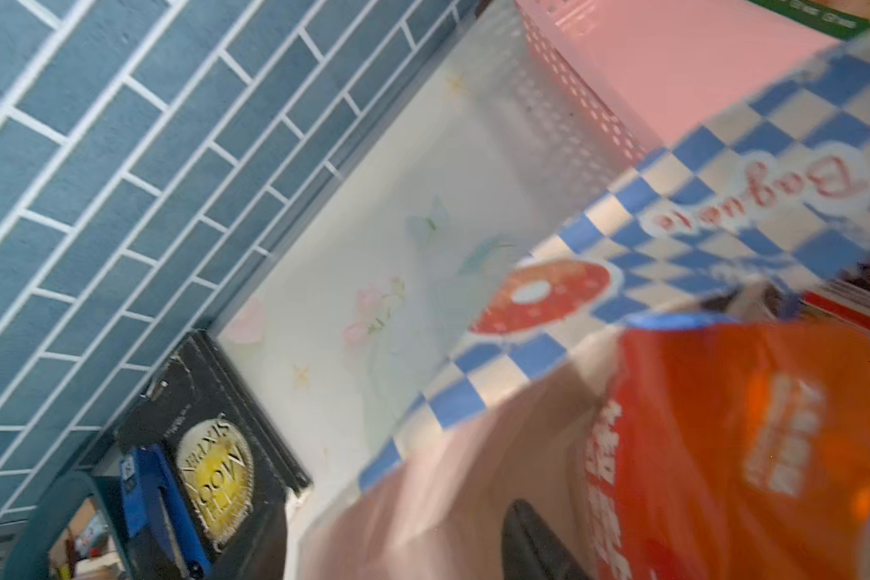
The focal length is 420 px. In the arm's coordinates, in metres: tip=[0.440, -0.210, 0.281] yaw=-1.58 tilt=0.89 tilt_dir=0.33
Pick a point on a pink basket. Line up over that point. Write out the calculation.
Pink basket: pixel (654, 45)
Spot straight below the gripper: (525, 454)
Error right in the image: about 0.147 m
Error up in the image: about 0.316 m
Image right, in the arm's axes = (cos(yaw), sin(yaw)) = (cos(-1.58), sin(-1.58)) = (-0.009, -1.000)
Image up, in the arm's axes = (-sin(yaw), cos(yaw)) = (1.000, -0.009)
Move = error right * image right + error up * image up = 0.147 * (-0.009, -1.000) + 0.316 * (1.000, -0.009) = (0.315, -0.150) m
Target = tip + move = (0.440, -0.210) + (0.315, -0.150) = (0.755, -0.360) m
Length of the move = sqrt(0.315^2 + (-0.150)^2) = 0.349 m
Already lined up (within 0.02 m)? 0.349 >= 0.02, so no
